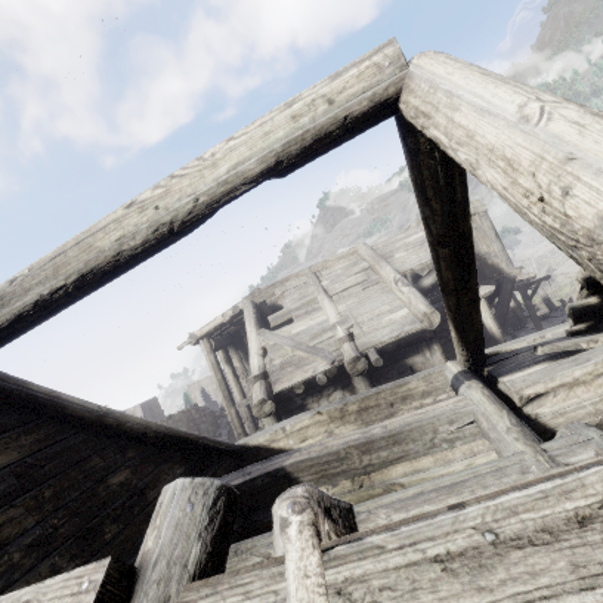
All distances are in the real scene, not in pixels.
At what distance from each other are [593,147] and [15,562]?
5.03 meters

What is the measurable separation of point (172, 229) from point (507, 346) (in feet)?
19.7

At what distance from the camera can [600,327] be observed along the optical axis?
6.47 meters

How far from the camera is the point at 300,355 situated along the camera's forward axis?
12.7 m

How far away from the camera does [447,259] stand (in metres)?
4.73

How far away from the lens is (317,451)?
19.3ft

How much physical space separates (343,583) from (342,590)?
0.06 ft

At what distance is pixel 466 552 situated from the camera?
3.72ft

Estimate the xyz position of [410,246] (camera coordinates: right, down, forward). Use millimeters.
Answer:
(3748, -1856, 16084)

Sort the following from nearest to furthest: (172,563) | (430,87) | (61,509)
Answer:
1. (172,563)
2. (430,87)
3. (61,509)

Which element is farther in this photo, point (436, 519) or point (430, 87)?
point (430, 87)

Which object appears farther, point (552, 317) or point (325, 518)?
point (552, 317)

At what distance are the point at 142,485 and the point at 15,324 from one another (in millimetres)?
2828

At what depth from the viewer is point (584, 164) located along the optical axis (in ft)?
4.81

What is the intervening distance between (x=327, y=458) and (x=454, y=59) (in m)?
4.47

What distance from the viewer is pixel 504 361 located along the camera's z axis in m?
7.12

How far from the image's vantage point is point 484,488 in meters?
3.41

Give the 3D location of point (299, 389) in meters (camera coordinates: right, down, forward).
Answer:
(-0.03, 2.28, 12.05)

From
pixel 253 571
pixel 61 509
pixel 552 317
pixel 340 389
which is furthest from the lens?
pixel 552 317

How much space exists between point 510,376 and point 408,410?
2.12 m

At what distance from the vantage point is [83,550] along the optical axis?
4.72m

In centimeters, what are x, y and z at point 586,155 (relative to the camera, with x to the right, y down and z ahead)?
(91, -46, 148)

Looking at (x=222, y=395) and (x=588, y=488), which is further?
(x=222, y=395)
